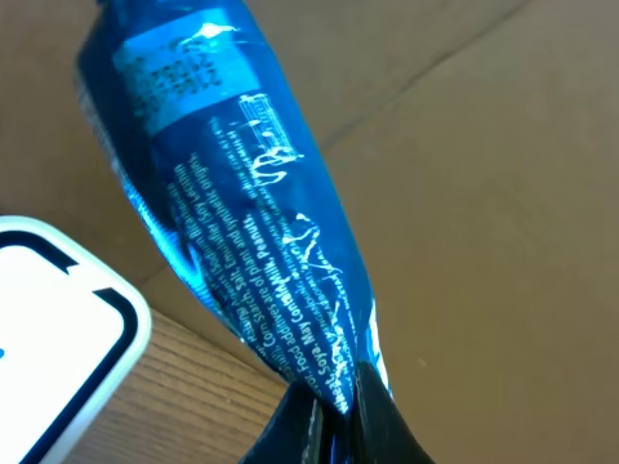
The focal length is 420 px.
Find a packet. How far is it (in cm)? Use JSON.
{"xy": [190, 107], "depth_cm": 8.3}
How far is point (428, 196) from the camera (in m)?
0.23
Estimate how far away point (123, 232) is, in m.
0.27
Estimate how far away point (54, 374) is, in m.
0.17
